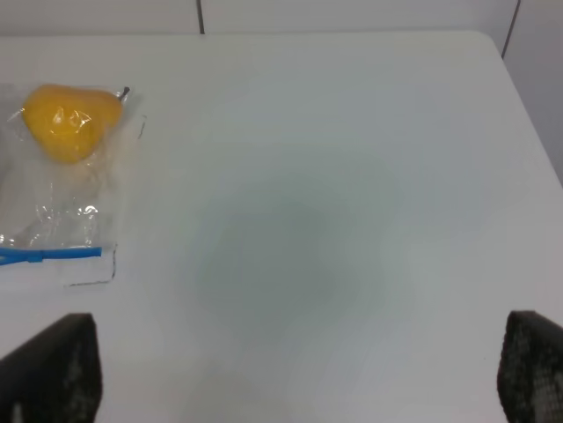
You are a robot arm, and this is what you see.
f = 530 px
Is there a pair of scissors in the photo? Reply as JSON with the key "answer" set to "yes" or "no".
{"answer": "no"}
Say the depth of the yellow fruit at x=69, y=118.
~51.9 cm
Distance of the spot at pixel x=426, y=260 from the lens?
~45.6 cm
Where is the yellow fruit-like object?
In a clear plastic bag
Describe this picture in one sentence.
A mostly empty white table has a clear plastic bag with a blue strip and a yellow fruit-like object at its left side, with dark gripper fingers at the lower edges of the view.
Does the gap between the lens and the spot at pixel x=57, y=76 exceed 90 cm? (yes/no)
no
The spot at pixel x=31, y=344 vs the spot at pixel x=382, y=191: is the first one farther from the camera? (yes/no)
no
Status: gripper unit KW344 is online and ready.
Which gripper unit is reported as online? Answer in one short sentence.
The gripper unit reported as online is KW344.
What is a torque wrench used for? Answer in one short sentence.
A torque wrench is used to tighten bolts and nuts to a set torque.
